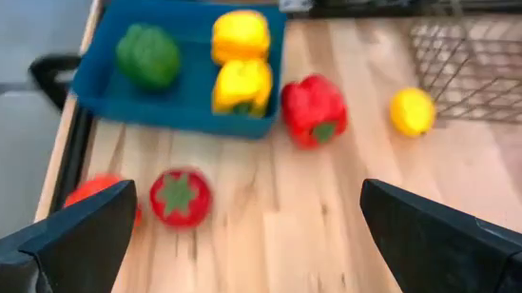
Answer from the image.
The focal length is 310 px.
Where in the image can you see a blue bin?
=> <105, 86>
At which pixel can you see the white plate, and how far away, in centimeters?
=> I can't spot any white plate.
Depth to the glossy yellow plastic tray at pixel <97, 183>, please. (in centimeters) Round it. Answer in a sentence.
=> I can't find the glossy yellow plastic tray in this picture.
